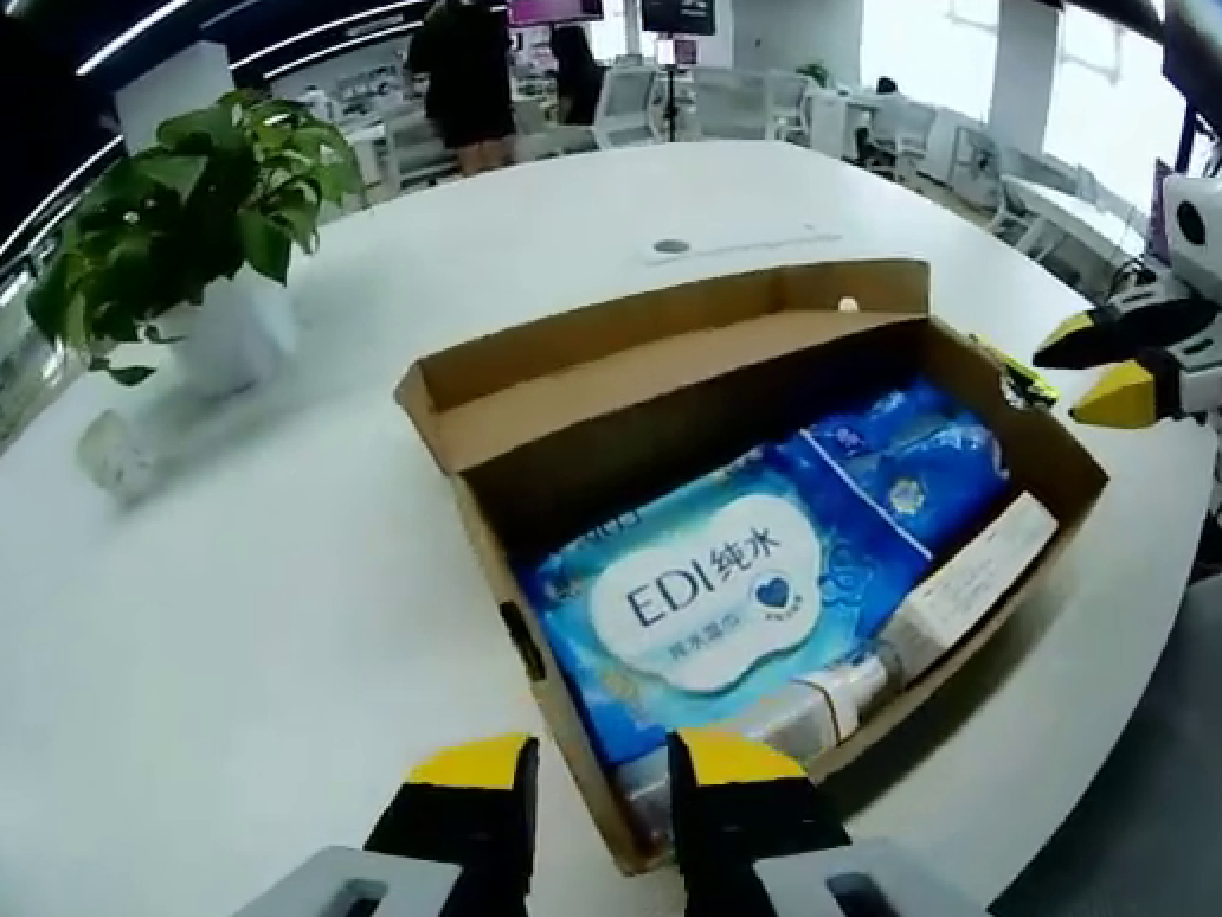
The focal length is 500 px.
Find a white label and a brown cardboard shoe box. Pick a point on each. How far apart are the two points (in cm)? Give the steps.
White label: pixel (697, 607), depth ≈ 21.1 cm
Brown cardboard shoe box: pixel (567, 418), depth ≈ 20.7 cm
Difference across the image ≈ 9.7 cm
Depth difference = 21.1 - 20.7 = 0.4 cm
Total distance = √(difference across the image² + depth difference²) = √(9.7² + 0.4²) = 9.7 cm
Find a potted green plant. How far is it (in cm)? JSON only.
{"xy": [283, 157], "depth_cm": 30.2}
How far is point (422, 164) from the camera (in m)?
2.249
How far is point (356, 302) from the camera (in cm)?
49.0
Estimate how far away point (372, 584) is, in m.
0.264
